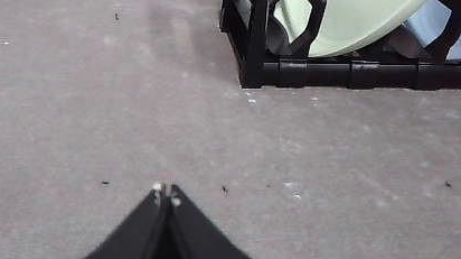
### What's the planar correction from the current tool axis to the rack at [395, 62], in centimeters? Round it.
right: 19 cm and down: 5 cm

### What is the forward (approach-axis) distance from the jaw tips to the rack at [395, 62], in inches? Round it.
12 in

